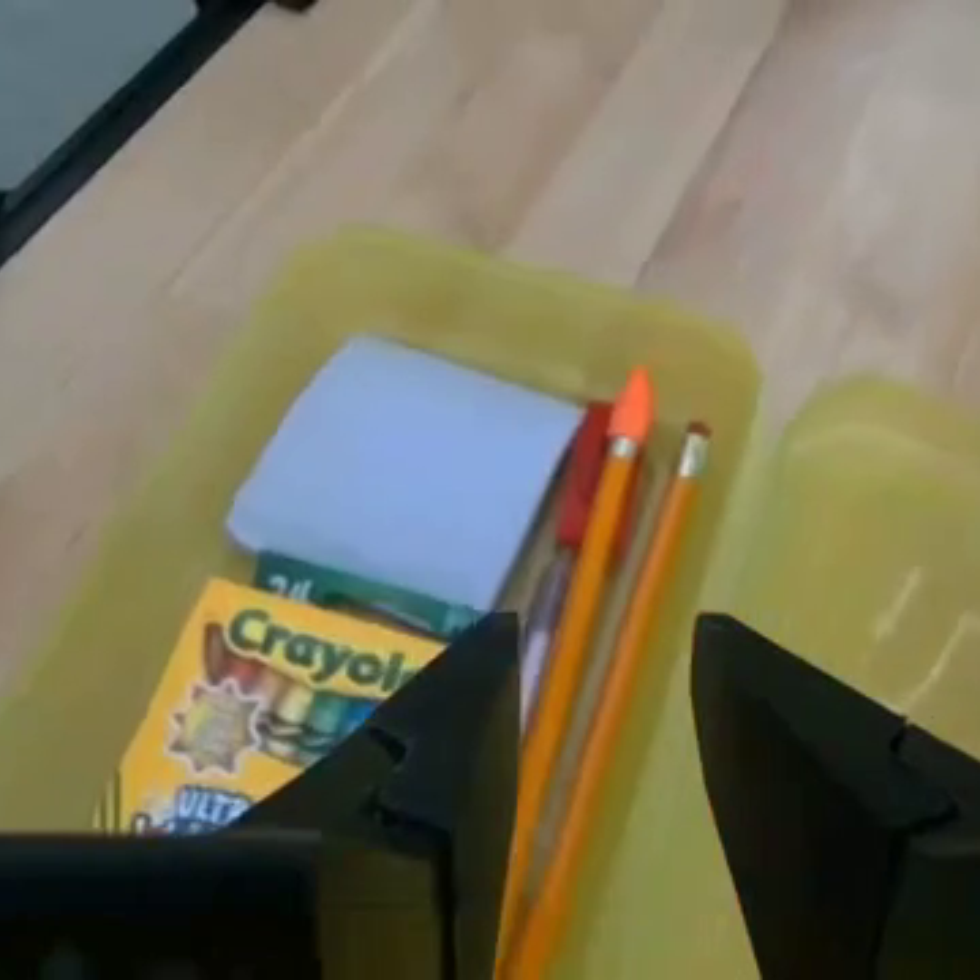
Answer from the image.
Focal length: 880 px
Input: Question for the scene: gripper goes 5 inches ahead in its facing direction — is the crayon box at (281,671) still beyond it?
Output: No
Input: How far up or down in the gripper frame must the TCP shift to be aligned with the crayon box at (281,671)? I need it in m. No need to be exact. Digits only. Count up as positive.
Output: -0.05
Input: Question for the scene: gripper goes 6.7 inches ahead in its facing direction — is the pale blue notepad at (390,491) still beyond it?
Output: No
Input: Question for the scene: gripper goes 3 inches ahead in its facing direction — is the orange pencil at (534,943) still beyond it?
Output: No
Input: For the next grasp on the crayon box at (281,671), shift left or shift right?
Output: left
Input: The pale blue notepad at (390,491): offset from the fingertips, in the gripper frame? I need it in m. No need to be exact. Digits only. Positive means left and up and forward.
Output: +0.05, -0.03, +0.13
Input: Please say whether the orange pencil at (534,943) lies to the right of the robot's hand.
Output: No
